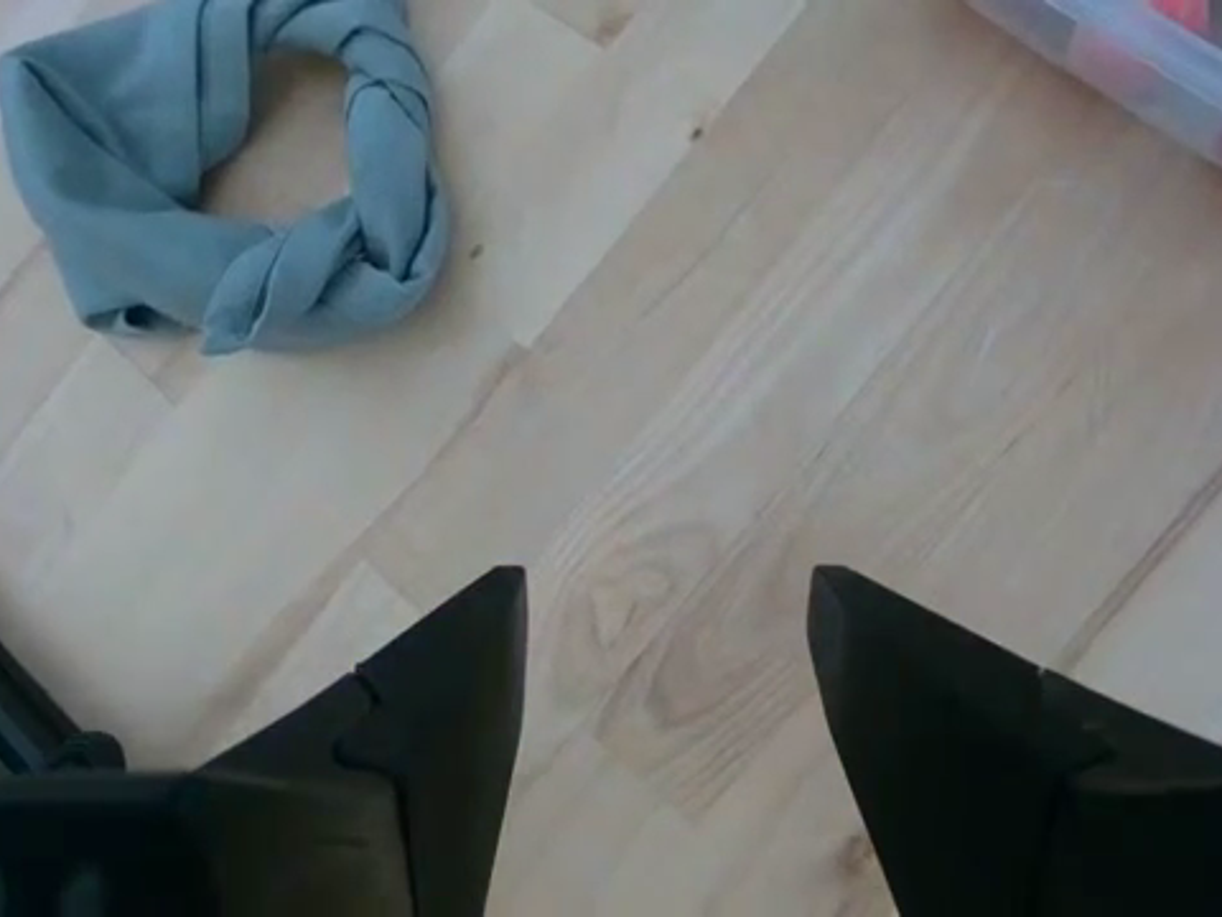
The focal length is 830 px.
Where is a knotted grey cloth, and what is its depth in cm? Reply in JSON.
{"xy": [126, 92], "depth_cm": 28.5}
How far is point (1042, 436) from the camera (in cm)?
24.7
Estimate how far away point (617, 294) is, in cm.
27.5
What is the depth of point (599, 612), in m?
0.267
